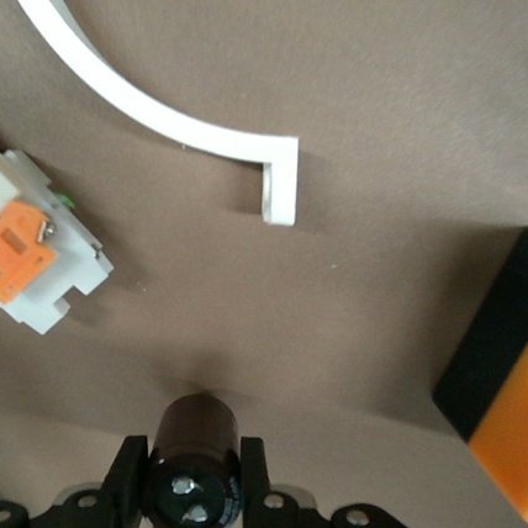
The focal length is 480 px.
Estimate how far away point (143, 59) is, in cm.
14.8
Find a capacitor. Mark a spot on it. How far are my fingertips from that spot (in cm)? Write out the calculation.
Where the fingertips would meet: at (192, 482), depth ≈ 16.4 cm
Capacitor: at (191, 487), depth ≈ 13.7 cm
Forward = object depth - fingertip depth = 13.7 - 16.4 = -2.7 cm
Right of the fingertips ≈ 0.2 cm
Down from the fingertips ≈ -0.9 cm
Total distance = √(forward² + right² + down²) = √((-2.7)² + 0.2² + (-0.9)²) = 2.9 cm
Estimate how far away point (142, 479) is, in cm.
14.5
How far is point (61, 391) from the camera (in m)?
0.188
